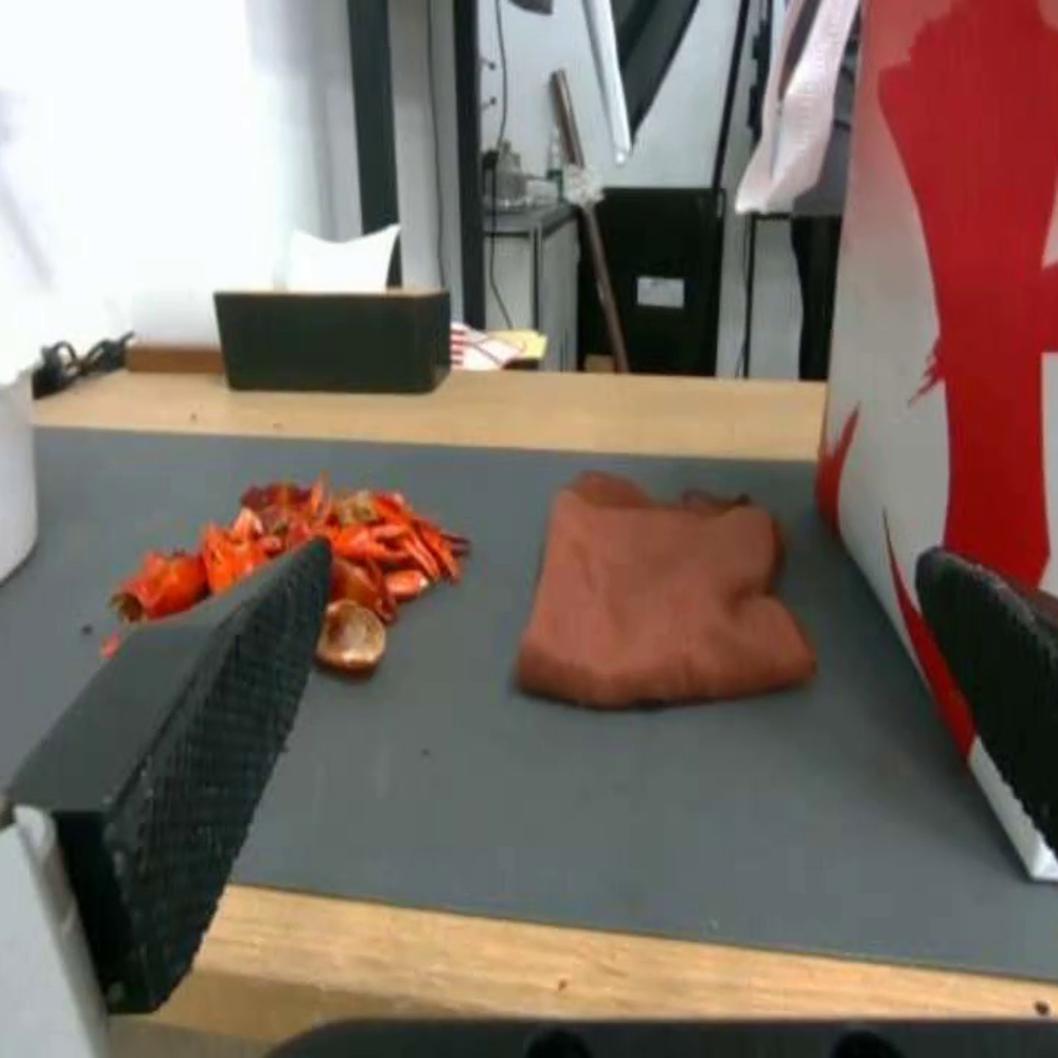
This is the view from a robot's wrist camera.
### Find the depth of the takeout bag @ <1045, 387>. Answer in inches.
Roughly 9.1 in from the viewpoint.

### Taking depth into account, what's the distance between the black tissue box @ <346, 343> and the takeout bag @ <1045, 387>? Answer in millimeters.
About 661 mm, straight-line.

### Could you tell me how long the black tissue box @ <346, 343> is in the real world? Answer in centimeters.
Around 24.2 cm, longest side.

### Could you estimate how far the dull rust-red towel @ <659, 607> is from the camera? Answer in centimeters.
Roughly 34.2 cm.

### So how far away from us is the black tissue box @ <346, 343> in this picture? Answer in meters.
Roughly 0.759 m.

